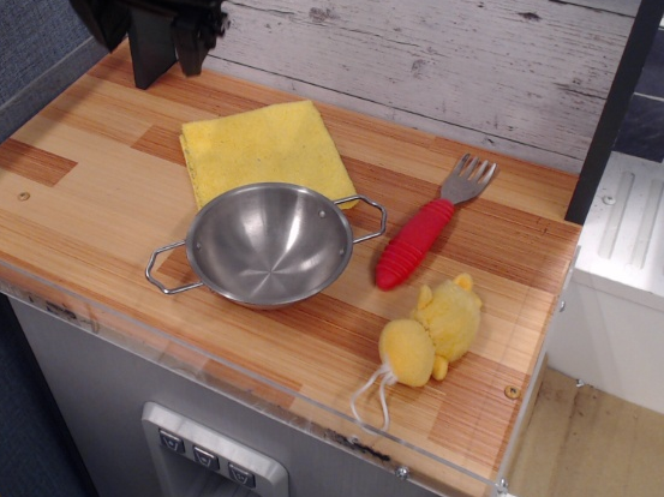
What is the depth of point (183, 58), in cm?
41.0
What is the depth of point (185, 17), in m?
0.382
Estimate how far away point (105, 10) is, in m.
0.421
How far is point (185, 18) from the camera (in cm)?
38.2
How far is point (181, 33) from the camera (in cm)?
38.7
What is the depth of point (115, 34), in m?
0.439
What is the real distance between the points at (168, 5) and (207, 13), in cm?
2.3
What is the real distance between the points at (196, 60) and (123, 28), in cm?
6.7
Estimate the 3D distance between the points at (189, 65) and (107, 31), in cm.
5.7
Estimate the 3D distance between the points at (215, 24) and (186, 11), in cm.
1.6
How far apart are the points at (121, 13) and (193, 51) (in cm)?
7.0
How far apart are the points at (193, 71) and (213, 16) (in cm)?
4.4
